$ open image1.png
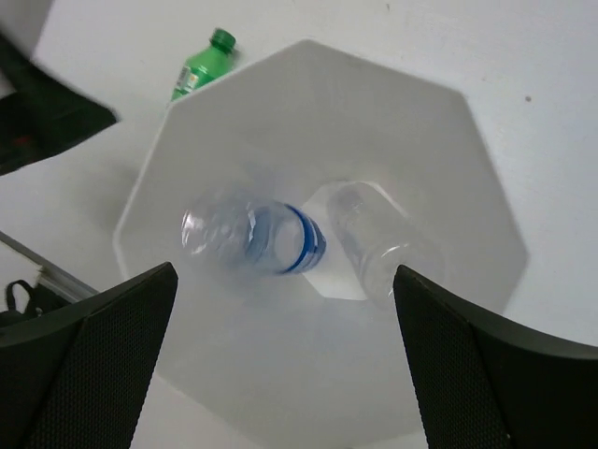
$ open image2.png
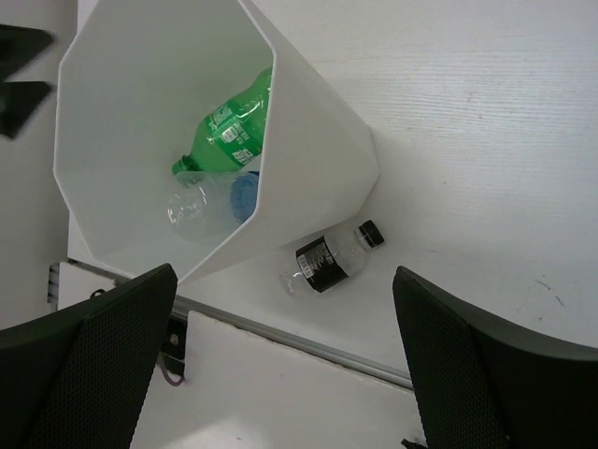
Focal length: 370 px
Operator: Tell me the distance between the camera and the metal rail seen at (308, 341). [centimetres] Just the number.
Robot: 51.9
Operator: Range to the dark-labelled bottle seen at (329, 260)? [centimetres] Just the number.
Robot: 43.0
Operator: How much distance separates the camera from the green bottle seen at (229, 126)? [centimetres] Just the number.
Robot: 34.5
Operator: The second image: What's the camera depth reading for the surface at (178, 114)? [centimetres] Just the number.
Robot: 37.0
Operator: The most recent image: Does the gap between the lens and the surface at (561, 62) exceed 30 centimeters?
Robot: yes
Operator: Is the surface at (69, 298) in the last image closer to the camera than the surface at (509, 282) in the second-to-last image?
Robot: no
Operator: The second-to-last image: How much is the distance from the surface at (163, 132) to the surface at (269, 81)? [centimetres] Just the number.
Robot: 6.9
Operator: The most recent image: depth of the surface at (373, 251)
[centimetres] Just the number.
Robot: 46.6
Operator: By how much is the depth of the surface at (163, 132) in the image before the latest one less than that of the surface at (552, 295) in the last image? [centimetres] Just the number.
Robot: 16.2
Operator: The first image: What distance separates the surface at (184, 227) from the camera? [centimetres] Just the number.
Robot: 25.7
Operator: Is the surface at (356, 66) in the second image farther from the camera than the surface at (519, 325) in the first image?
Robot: yes
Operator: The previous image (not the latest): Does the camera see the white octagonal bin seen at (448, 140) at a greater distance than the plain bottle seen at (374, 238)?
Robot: no
